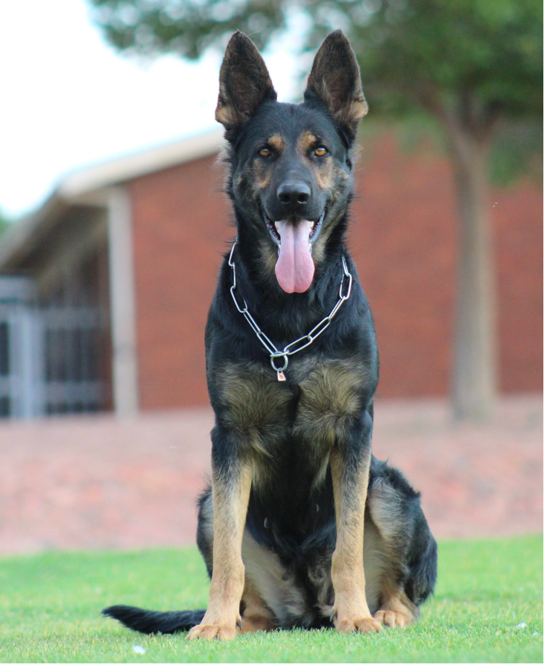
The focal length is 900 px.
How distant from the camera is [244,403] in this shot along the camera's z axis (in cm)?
412

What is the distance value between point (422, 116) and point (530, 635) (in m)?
13.2

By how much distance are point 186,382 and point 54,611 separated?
1629 centimetres

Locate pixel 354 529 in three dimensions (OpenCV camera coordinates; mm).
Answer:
(378, 906, 4105)

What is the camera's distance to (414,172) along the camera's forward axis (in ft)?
75.1

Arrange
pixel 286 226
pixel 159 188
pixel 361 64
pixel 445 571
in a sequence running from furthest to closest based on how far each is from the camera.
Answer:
pixel 159 188
pixel 361 64
pixel 445 571
pixel 286 226

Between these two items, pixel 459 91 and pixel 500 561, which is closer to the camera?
pixel 500 561

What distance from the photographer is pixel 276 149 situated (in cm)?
432

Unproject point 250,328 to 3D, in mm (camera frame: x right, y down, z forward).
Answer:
(-104, -17, 4238)

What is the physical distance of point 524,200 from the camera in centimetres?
2302

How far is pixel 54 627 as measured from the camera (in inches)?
186

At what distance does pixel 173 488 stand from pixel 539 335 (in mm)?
14340

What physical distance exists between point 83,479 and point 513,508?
5.54m

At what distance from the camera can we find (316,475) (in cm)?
429

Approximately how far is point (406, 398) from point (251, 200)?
1902cm

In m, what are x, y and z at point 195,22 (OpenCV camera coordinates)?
(-1.11, -4.48, 12.97)

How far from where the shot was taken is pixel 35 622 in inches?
197

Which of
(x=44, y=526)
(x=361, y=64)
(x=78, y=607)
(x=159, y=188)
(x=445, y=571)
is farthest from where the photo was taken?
(x=159, y=188)

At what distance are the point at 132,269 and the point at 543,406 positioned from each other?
988 cm

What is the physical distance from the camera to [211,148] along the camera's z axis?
21.6 metres

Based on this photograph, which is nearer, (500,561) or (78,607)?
(78,607)

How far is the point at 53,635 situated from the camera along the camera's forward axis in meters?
4.42

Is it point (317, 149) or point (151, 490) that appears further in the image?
point (151, 490)
